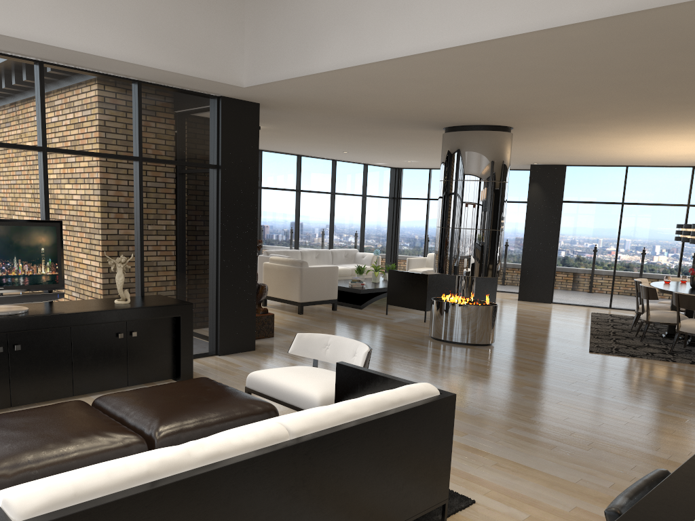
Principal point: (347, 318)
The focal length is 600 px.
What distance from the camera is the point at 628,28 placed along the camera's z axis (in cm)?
348

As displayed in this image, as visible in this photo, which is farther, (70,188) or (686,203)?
(686,203)

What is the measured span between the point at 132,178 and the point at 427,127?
3824mm

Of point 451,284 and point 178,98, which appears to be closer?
point 178,98

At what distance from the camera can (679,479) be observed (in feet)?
4.23

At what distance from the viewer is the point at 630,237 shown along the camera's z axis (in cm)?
1146

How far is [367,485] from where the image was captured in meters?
2.57

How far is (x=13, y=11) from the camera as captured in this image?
424cm

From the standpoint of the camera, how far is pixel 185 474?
1.94 metres

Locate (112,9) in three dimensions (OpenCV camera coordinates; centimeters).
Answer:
(-185, -243, 471)

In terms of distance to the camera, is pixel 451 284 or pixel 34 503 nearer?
pixel 34 503

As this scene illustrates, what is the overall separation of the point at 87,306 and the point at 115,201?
1.15 m

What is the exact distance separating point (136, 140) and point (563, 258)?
895 cm

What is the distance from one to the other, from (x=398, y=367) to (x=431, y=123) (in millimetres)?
3081

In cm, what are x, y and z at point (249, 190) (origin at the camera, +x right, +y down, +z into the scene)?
(-107, -139, 654)

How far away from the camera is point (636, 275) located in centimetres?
1150

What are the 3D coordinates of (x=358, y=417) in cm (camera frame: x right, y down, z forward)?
(4, 42, 253)

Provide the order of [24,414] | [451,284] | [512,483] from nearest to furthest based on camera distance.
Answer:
1. [24,414]
2. [512,483]
3. [451,284]

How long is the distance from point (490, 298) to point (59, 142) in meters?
7.41

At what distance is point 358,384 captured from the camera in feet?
11.1

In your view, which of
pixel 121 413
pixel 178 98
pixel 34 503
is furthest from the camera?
pixel 178 98

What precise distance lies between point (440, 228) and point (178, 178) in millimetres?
3390

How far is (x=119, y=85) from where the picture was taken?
548 cm
